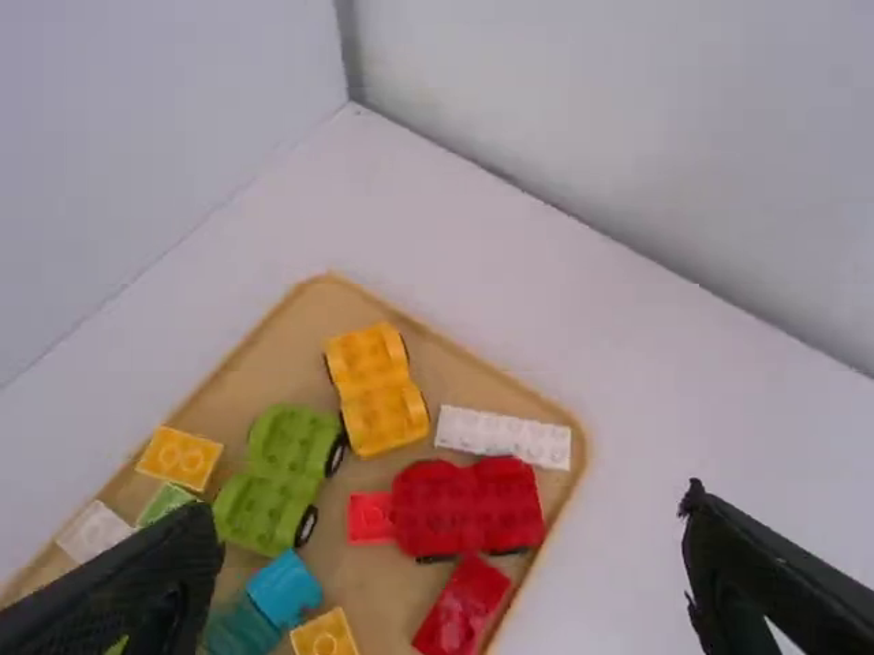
**Question:** Which horizontal direction does the red block seen at 462,605 take toward the yellow block seen at 178,456 in this image, right or left?
**Answer:** left

**Question:** The yellow block seen at 178,456 doesn't move. Which way, right or left, does the white brick seen at 504,437 need to travel in the image to reach it?
**Answer:** left

**Question:** Picture-wise, is the white brick seen at 504,437 up or down from the blue-green block seen at 284,588?
**Answer:** up

**Question:** Which vertical direction in the image leads the gripper away from the red block seen at 462,605?
**Answer:** up

**Question:** Keeping the blue-green block seen at 284,588 where it is, which way must the white brick seen at 504,437 be moved to reach it, right or left?
**Answer:** left

**Question:** Judging by the image, which way, down or up, should the yellow block seen at 178,456 go to reach the blue-green block seen at 284,588?
**Answer:** down

